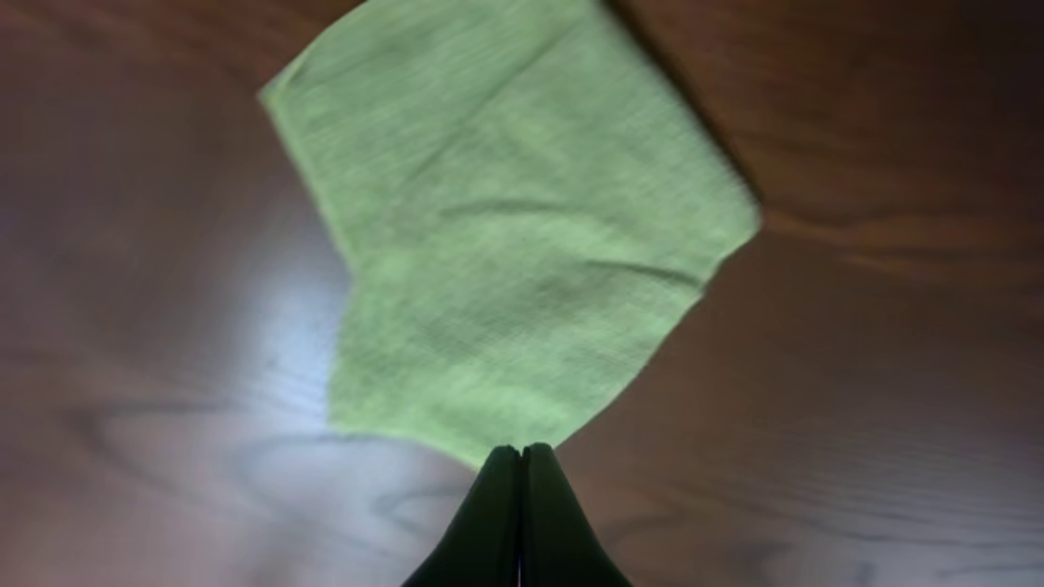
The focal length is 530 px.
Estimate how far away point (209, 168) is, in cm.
28.9
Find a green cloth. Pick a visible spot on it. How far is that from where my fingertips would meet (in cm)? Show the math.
Where the fingertips would meet: at (516, 485), depth ≈ 9.5 cm
Green cloth: at (530, 193), depth ≈ 27.0 cm
Ahead = object depth − fingertip depth = 27.0 − 9.5 = 17.5 cm
Right of the fingertips ≈ 0.7 cm
Down from the fingertips ≈ -8.5 cm
Total distance = √(ahead² + right² + down²) = √(17.5² + 0.7² + (-8.5)²) = 19.5 cm
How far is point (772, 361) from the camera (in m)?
0.31
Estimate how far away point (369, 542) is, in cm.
34.1
